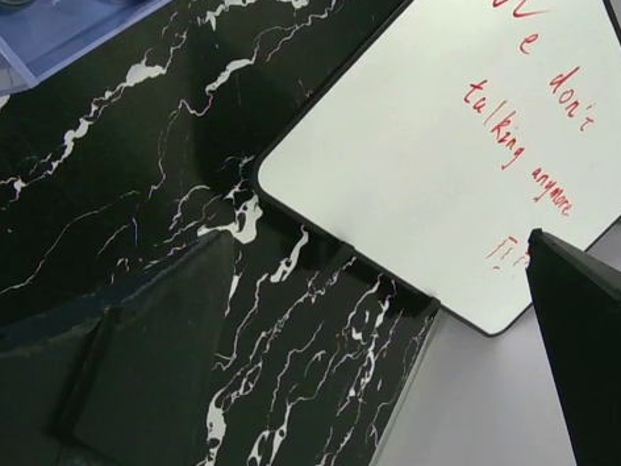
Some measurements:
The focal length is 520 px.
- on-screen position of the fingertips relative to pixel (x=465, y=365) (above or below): above
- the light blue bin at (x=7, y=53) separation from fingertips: 0.17 m
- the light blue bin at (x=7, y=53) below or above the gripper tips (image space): above
